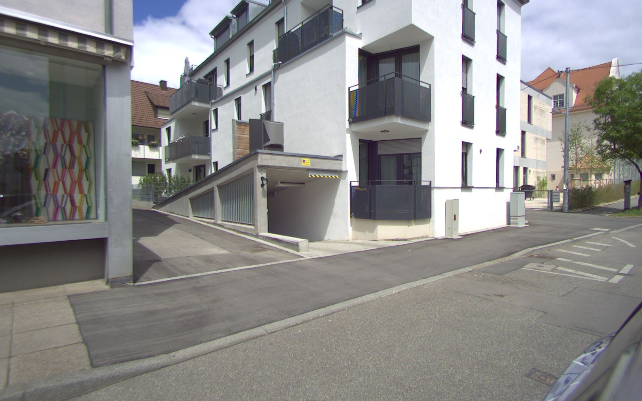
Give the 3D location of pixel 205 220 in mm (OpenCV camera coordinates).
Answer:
(-4119, 844, 12260)

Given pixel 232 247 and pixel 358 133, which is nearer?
pixel 232 247

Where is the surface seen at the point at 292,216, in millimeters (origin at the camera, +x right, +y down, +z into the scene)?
(-998, 781, 13381)

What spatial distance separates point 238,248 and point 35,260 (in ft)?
12.7

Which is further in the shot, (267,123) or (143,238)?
(267,123)

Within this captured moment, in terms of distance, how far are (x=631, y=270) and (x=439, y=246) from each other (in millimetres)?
3759

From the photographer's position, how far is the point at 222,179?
36.0ft

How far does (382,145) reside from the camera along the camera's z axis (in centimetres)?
1156

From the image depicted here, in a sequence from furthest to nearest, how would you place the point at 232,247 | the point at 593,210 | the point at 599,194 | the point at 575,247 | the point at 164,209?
the point at 599,194 → the point at 593,210 → the point at 164,209 → the point at 575,247 → the point at 232,247

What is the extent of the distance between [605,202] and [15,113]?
34386mm

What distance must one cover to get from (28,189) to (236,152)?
307 inches

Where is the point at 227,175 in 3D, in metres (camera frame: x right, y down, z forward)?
(-2.85, -0.64, 10.64)

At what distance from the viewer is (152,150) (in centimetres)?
3123

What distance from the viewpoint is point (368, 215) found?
10.2 meters

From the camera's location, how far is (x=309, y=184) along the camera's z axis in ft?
40.7

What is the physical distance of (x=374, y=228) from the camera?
10.2m

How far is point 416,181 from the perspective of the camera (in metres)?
11.3

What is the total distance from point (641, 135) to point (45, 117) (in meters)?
24.4

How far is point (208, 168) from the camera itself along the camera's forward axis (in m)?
19.9

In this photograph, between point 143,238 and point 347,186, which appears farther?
point 347,186

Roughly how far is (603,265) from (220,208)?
10437mm

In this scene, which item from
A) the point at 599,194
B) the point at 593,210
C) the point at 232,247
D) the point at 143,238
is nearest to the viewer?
the point at 232,247

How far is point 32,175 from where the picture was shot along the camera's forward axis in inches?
199
